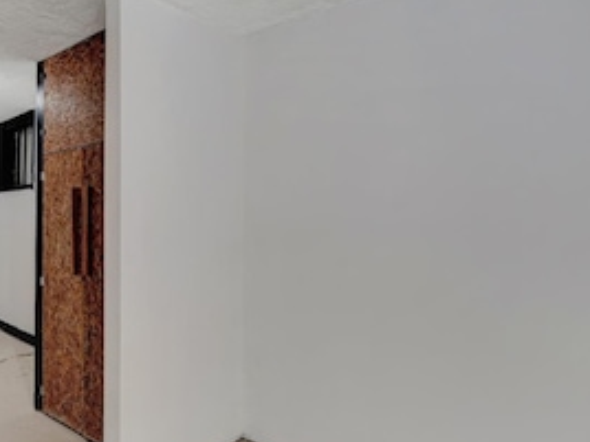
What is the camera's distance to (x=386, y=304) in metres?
2.31

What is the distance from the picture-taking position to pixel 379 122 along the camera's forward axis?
92.5 inches

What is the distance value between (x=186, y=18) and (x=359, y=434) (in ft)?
7.31

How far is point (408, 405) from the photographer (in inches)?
88.4

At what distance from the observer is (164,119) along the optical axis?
2.27 m

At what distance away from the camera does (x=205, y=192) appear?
2525 millimetres

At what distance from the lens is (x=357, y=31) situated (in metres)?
2.41

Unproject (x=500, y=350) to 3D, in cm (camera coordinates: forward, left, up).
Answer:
(206, -76, -51)

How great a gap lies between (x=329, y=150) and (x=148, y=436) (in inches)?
65.0

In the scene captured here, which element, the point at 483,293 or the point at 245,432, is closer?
the point at 483,293

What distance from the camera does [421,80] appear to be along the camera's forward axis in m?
2.24

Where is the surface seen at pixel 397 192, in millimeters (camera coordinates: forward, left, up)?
(2296, -415, 126)

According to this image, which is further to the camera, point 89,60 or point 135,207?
point 89,60

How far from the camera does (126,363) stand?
6.83 ft

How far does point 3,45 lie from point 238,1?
1538 mm

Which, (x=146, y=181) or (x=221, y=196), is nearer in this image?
(x=146, y=181)

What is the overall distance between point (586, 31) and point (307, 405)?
1.98m

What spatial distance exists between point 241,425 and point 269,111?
1.81 m

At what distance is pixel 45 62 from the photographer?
2965 millimetres

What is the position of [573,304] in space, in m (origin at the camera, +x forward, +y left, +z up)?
(1.94, -0.95, -0.30)

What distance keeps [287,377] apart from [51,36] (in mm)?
2371
